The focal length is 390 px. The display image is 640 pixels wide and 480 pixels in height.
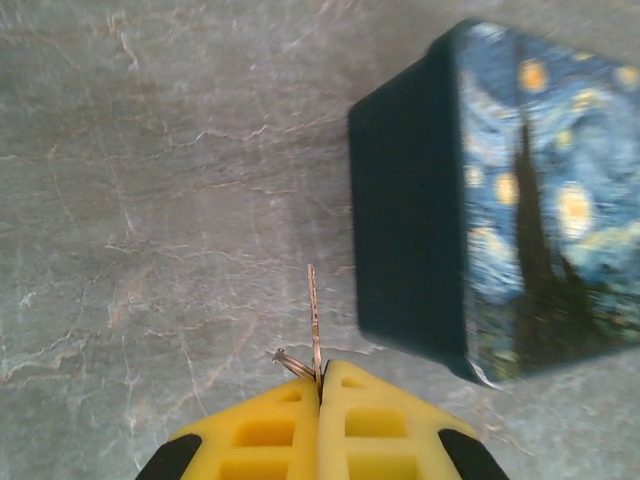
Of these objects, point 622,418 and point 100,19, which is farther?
point 622,418

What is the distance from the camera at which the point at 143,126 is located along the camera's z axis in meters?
0.157

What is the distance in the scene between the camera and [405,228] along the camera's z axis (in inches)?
6.18

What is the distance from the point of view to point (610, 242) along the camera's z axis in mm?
164

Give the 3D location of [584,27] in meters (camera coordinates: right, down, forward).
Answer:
(0.204, -0.162, 0.296)

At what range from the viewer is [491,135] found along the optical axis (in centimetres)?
13.6

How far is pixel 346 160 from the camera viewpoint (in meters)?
0.197

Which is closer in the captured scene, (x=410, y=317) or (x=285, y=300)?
(x=410, y=317)

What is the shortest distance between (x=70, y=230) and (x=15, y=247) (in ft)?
0.058

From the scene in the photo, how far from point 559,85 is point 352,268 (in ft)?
0.380

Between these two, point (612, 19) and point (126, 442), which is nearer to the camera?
point (126, 442)

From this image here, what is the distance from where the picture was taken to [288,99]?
0.186m

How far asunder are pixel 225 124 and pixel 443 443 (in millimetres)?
151

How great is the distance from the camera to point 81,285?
0.145 metres

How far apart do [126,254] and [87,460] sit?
0.077 meters

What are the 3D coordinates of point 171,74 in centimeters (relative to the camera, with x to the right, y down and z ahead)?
(-6.0, -7.0, 16.3)

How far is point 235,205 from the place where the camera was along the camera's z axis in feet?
0.564

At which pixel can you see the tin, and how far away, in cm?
[500, 199], 13.6 cm

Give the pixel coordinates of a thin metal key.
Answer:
(314,318)
